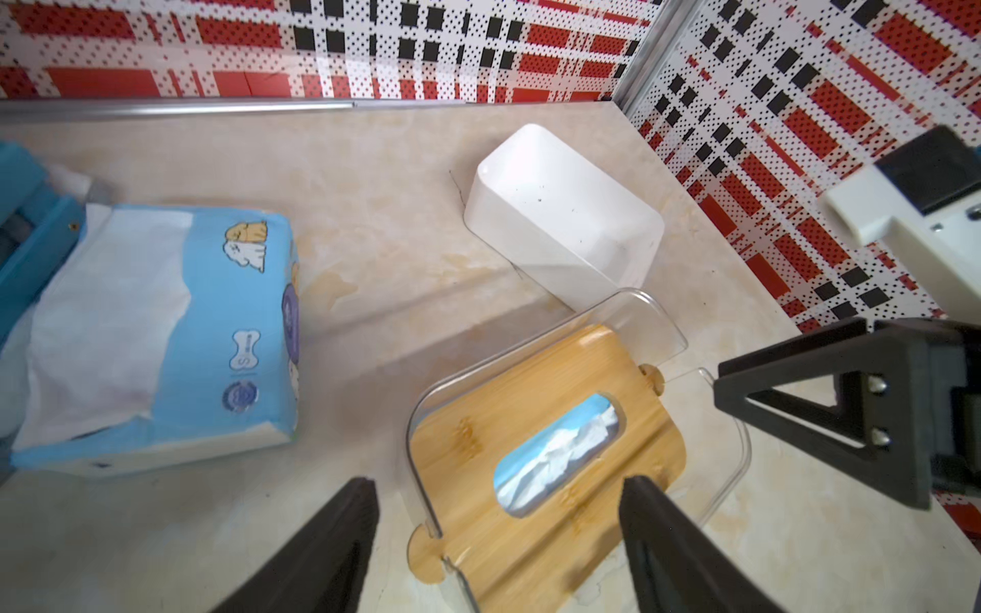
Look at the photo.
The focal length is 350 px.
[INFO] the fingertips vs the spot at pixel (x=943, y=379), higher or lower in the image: lower
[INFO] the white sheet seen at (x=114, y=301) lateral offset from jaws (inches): left: 7.8
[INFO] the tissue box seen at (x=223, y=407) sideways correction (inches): left: 5.4
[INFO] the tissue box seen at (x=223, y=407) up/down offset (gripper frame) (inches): down: 1.3
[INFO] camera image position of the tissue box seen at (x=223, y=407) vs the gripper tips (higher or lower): higher
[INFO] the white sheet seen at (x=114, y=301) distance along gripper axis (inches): 3.8
